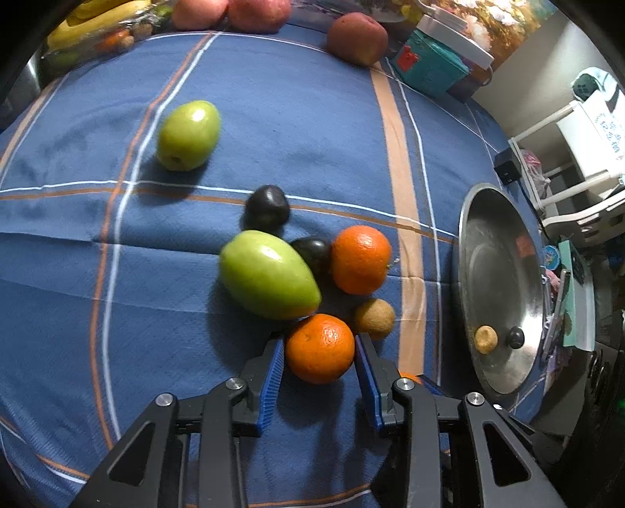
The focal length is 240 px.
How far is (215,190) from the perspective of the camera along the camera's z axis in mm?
132

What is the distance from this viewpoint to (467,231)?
0.21 meters

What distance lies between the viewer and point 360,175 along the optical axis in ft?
0.56

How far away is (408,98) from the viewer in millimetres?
225

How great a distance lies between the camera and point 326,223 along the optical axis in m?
0.15

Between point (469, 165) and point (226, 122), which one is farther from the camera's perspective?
point (469, 165)

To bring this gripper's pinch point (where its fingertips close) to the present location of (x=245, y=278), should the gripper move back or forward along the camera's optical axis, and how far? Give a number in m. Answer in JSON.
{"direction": "back", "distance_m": 0.028}

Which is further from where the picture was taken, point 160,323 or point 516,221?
point 516,221

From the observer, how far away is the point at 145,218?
0.11 meters

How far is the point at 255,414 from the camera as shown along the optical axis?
0.07 metres

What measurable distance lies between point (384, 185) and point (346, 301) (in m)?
0.10

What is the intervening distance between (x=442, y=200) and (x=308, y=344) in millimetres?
188

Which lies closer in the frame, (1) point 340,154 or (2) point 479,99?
(1) point 340,154

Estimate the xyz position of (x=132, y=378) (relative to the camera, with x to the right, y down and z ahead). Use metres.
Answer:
(-0.104, 0.058, 0.097)

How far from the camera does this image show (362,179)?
0.555ft

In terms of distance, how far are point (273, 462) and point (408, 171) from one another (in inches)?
9.71

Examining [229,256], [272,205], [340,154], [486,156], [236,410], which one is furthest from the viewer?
[486,156]

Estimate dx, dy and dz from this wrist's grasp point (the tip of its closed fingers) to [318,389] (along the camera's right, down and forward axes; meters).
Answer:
(0.002, 0.034, 0.003)

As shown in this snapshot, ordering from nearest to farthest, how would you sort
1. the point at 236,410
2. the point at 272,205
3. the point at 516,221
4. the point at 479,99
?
the point at 236,410
the point at 272,205
the point at 516,221
the point at 479,99

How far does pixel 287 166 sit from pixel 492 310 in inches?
9.88

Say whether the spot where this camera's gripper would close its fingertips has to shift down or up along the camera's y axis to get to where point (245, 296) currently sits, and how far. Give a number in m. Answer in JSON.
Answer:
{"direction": "up", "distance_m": 0.025}

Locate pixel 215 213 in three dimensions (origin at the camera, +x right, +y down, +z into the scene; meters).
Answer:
(-0.060, -0.037, 0.130)

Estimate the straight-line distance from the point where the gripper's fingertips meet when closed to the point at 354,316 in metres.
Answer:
0.03

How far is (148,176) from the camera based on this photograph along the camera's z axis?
0.383 ft

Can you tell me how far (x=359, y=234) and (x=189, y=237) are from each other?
0.314 ft

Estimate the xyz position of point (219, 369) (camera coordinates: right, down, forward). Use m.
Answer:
(-0.053, 0.052, 0.117)

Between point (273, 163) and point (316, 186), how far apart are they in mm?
34
